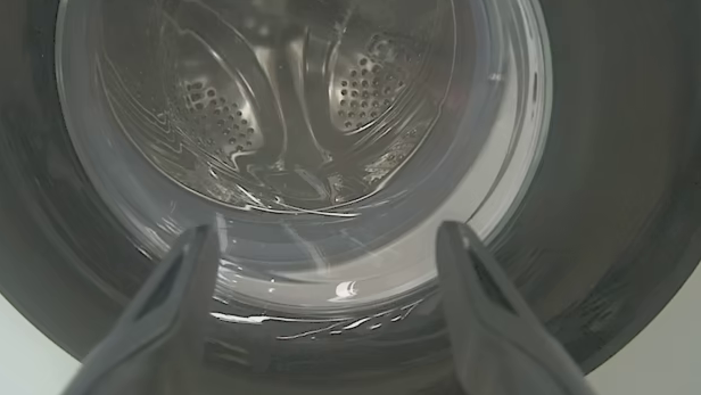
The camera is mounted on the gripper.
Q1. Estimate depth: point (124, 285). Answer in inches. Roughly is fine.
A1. 17

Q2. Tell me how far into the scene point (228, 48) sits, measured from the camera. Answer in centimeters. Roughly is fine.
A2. 41

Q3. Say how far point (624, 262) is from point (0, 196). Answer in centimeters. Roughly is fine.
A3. 42

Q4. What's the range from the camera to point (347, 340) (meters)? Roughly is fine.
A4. 0.45

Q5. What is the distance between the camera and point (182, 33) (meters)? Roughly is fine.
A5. 0.40

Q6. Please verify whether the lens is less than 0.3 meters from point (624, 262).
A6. No

